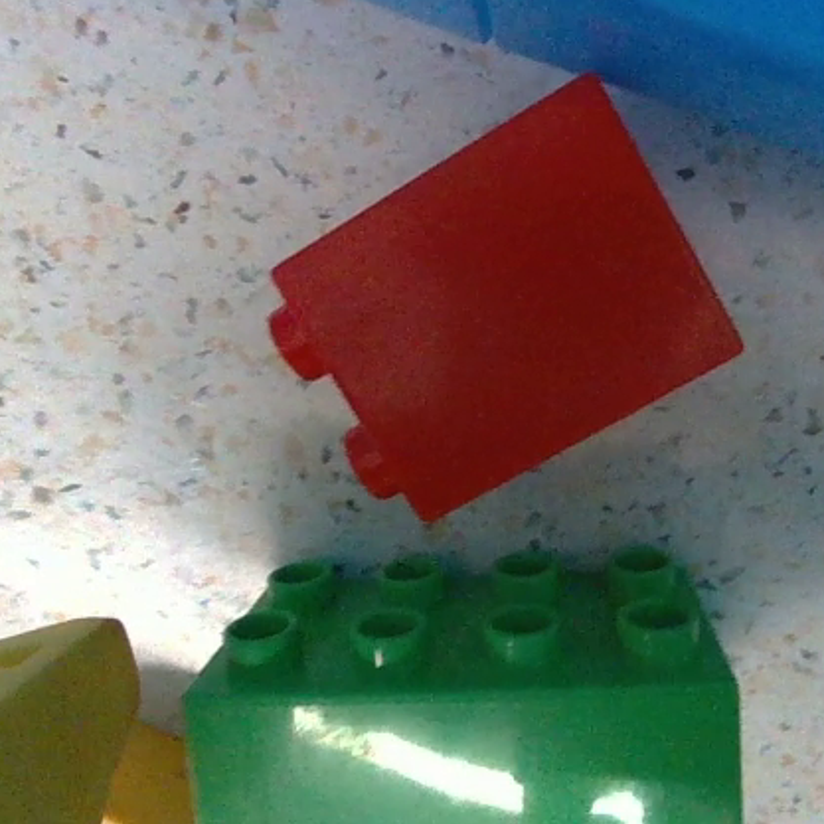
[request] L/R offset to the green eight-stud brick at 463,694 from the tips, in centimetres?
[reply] Laterally, the green eight-stud brick at 463,694 lies away from the gripper tips by 0.3 centimeters left.
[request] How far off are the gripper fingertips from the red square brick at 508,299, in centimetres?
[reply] Measured at the fingertips, my distance to the red square brick at 508,299 is 4.5 centimeters.
